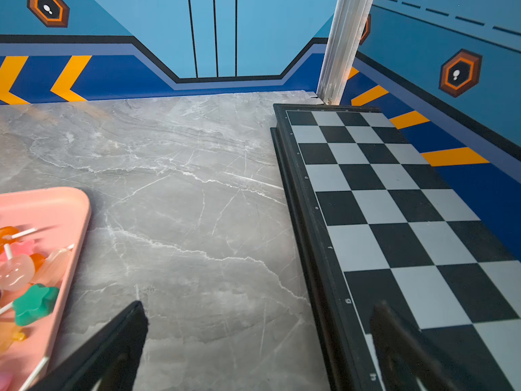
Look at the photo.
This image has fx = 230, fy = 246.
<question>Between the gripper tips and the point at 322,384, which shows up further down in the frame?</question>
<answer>the point at 322,384</answer>
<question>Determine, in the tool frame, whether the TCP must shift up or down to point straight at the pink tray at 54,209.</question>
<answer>down</answer>
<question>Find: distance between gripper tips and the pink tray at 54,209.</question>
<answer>8.9 in</answer>
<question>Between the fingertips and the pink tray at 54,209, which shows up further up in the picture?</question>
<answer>the pink tray at 54,209</answer>
